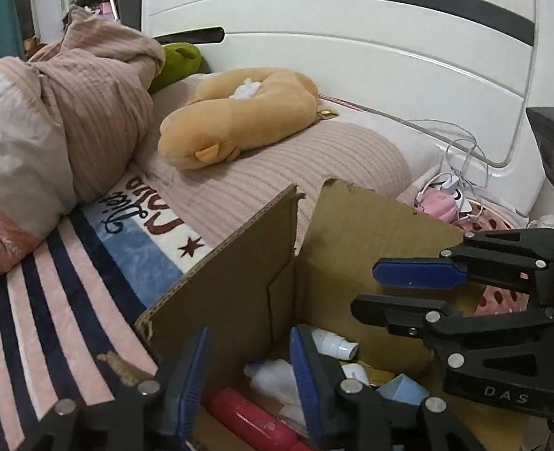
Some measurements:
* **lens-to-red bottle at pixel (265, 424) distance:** 0.19 metres
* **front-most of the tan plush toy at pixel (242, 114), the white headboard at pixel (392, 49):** the tan plush toy
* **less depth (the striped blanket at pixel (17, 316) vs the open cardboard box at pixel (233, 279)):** the open cardboard box
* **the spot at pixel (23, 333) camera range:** 0.27 metres
